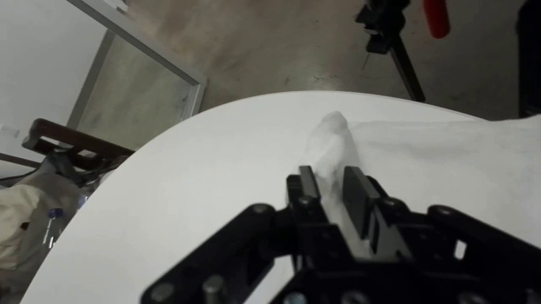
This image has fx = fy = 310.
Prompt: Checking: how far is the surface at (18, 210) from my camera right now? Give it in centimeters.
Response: 72.5cm.

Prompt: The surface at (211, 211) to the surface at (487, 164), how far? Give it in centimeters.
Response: 25.7cm.

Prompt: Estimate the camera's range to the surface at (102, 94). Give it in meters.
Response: 2.852m.

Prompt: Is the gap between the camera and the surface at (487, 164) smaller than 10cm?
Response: No.

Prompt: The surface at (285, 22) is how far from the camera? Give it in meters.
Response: 1.609m.

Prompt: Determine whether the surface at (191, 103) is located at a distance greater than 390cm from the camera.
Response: No.

